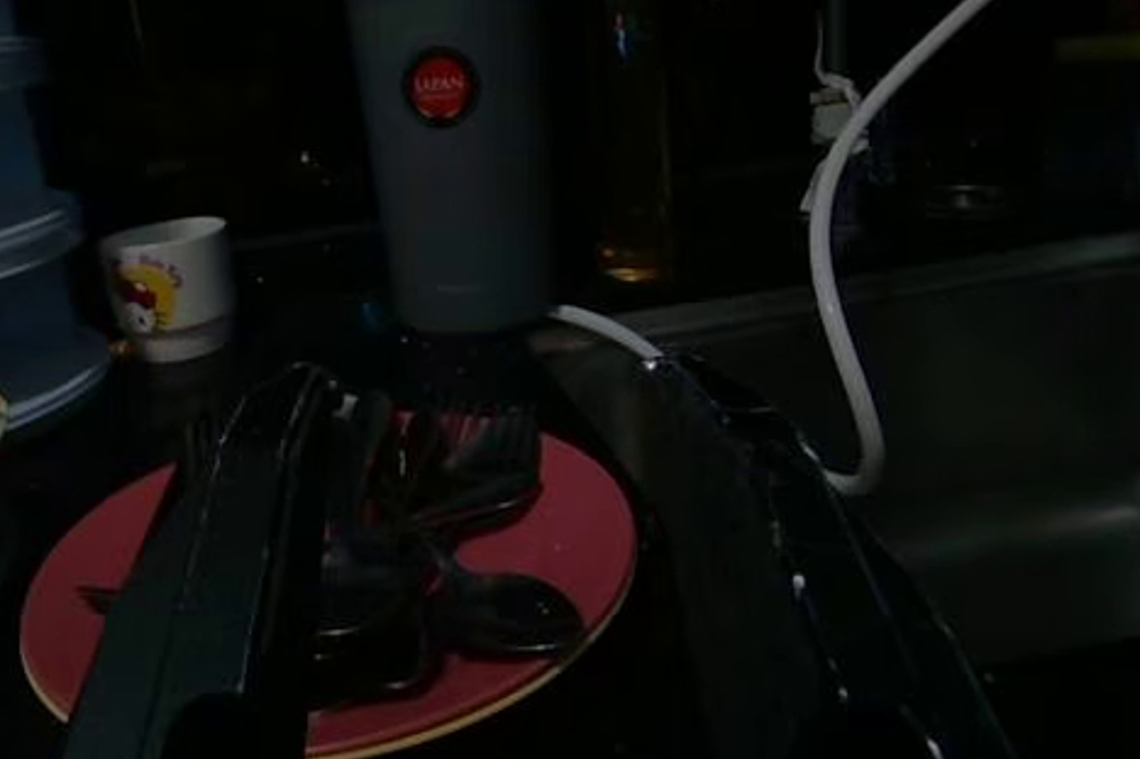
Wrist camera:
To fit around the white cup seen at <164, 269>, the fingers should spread 7.8 centimeters.
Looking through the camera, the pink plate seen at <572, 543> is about 35.3 centimeters away.
